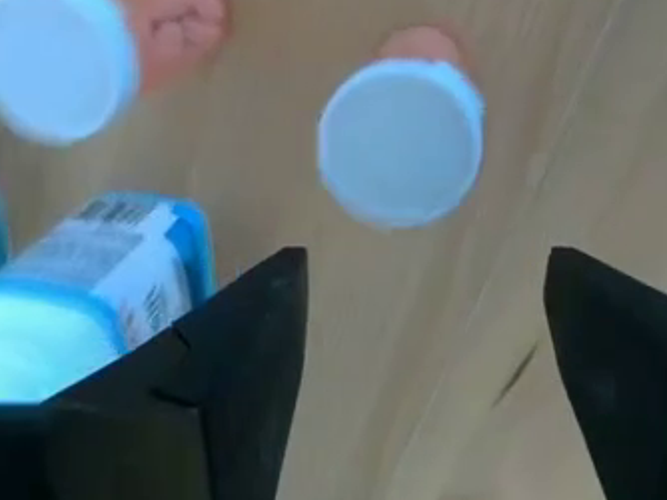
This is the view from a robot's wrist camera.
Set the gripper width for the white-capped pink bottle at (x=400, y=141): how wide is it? 30 mm
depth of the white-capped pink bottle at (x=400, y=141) 105 mm
